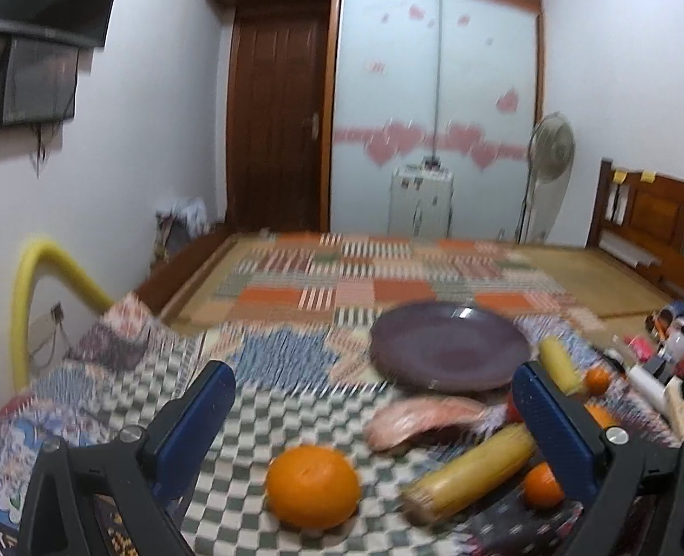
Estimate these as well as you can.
(1) Judge whether pixel (649,159) lies more than 220 centimeters away from the camera.
(A) No (B) Yes
Solution: A
(2) Pixel (464,526) to pixel (618,137), how far?
(A) 192.9 centimeters (B) 41.9 centimeters (C) 89.9 centimeters (D) 413.8 centimeters
Solution: A
(3) What's the depth to pixel (255,231)?
(A) 1319.0 centimeters (B) 295.5 centimeters (C) 624.3 centimeters
Solution: B
(4) Which has the larger depth value, pixel (521,169) or pixel (169,51)?
(A) pixel (169,51) (B) pixel (521,169)
Solution: B
(5) I need the actual distance from pixel (521,169) to pixel (255,231), not the on-screen one.
(A) 229.7 centimeters (B) 336.0 centimeters
Solution: A
(6) Estimate depth: pixel (381,533).
(A) 17.8 centimeters (B) 12.3 centimeters
Solution: A
(7) Now find how far pixel (381,533) is from pixel (169,51).
(A) 337.6 centimeters (B) 238.2 centimeters
Solution: B
(8) Identify whichever of pixel (464,526) and pixel (618,137) lies farther from the camera.
(A) pixel (618,137) (B) pixel (464,526)
Solution: A
